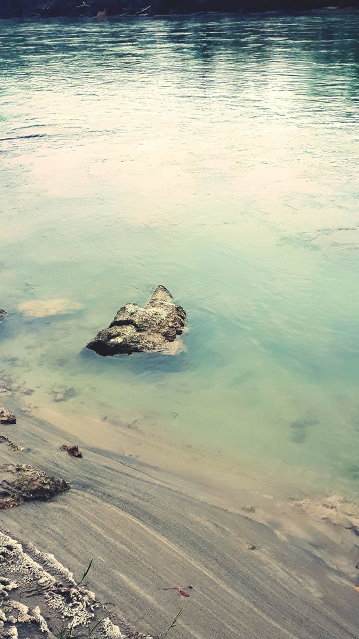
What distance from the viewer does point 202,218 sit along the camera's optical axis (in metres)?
8.07

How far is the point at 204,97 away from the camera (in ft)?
58.9

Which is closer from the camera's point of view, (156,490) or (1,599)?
(1,599)

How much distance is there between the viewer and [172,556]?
2.95 m

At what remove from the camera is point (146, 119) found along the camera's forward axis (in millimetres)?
14961

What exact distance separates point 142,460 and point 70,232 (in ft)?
15.7

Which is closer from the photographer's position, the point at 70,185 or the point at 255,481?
the point at 255,481

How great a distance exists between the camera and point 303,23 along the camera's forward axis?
156 ft

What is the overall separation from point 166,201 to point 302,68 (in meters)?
16.5

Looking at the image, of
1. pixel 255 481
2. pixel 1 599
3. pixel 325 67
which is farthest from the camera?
pixel 325 67

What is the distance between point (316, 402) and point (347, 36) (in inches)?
1354

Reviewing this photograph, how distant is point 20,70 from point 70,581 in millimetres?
27654

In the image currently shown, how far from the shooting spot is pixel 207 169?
1025 cm

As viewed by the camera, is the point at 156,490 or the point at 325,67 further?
the point at 325,67

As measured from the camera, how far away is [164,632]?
246 centimetres

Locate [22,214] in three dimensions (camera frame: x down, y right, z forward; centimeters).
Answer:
(-161, -241, 854)

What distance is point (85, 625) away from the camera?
7.92 ft

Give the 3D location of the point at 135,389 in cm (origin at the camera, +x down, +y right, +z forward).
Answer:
(60, -37, 462)

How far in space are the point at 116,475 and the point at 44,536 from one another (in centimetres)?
70

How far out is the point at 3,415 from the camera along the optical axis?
13.7 ft

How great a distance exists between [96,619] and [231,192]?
7471 millimetres

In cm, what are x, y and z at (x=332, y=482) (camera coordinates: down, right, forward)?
(111, 104, 362)

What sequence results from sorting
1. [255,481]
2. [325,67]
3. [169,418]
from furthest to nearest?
[325,67], [169,418], [255,481]
